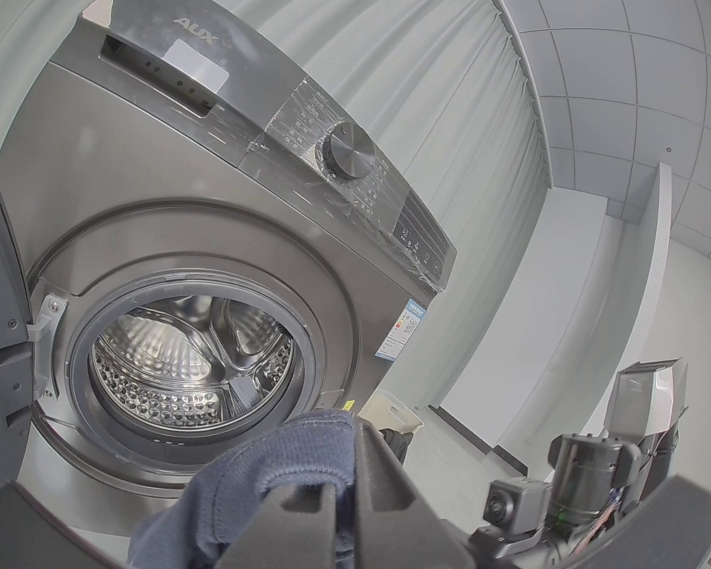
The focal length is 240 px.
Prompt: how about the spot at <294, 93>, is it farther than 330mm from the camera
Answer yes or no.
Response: no

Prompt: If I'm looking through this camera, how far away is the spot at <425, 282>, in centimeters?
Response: 39.7cm

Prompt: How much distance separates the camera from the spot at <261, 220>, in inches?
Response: 8.7in

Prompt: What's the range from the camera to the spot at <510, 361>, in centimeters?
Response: 198.5cm

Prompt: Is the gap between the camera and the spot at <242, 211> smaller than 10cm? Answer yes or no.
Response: no

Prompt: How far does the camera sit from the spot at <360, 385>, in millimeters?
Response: 399mm

